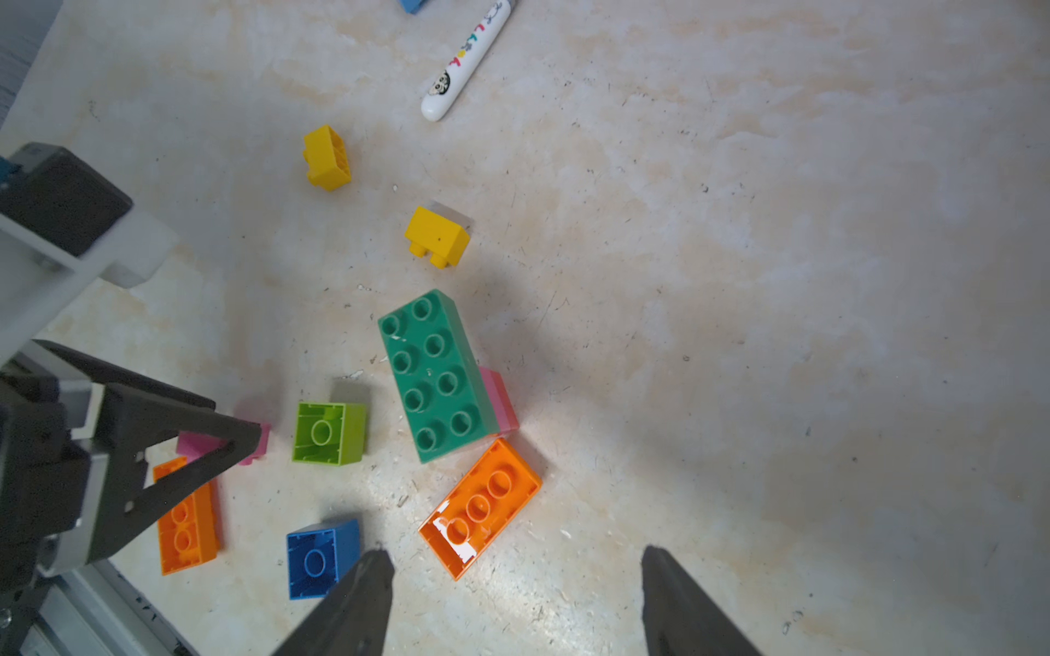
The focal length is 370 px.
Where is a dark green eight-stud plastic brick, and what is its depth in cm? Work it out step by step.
Location: (437, 375)
Edges: (412, 301), (460, 447)
Size in pixels = sqrt((460 - 412)^2 + (447 - 301)^2) = 154 px
Actual size ≈ 6.0 cm
Depth = focal length * actual size / size in pixels = 370 * 6.0 / 154 = 14.4 cm
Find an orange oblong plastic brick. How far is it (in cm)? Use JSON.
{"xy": [480, 508], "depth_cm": 19.1}
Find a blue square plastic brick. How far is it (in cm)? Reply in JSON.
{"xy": [321, 556], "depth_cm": 19.5}
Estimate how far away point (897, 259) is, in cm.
16.9
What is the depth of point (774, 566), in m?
0.165
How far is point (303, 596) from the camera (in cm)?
19.3
